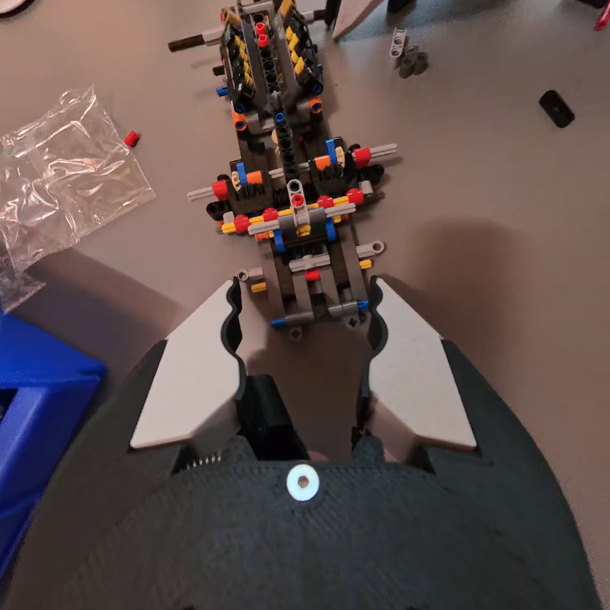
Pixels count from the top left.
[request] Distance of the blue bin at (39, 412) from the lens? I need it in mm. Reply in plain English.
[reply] 113 mm.
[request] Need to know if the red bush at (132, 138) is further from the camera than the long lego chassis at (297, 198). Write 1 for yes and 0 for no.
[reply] 1
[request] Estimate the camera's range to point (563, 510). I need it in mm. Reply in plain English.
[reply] Around 49 mm.
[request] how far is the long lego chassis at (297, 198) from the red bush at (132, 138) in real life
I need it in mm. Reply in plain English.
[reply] Just about 140 mm.
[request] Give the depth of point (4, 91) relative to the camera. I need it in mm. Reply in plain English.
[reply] Roughly 200 mm.
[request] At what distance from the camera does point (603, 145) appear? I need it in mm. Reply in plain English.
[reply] About 149 mm.
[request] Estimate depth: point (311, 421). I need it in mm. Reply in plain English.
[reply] Maybe 149 mm.
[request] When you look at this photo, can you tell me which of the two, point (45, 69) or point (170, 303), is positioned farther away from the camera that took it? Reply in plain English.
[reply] It would be point (45, 69).
